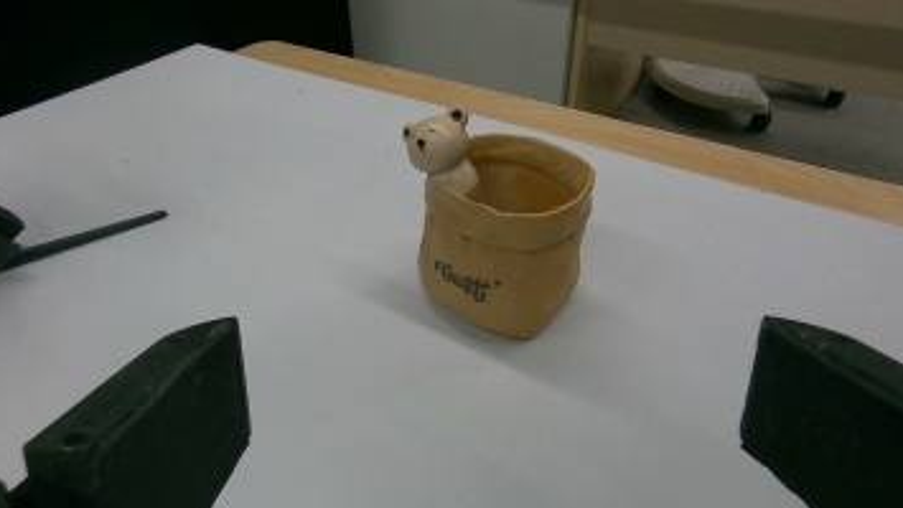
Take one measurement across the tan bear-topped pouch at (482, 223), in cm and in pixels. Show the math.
Actual size: about 9.4 cm
Edge pixels: (450, 310), (516, 136)
Size in pixels = sqrt((516 - 450)^2 + (310 - 136)^2) = 186 px
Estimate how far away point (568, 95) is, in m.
1.511
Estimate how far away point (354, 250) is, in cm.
34.1
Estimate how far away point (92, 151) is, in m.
0.451
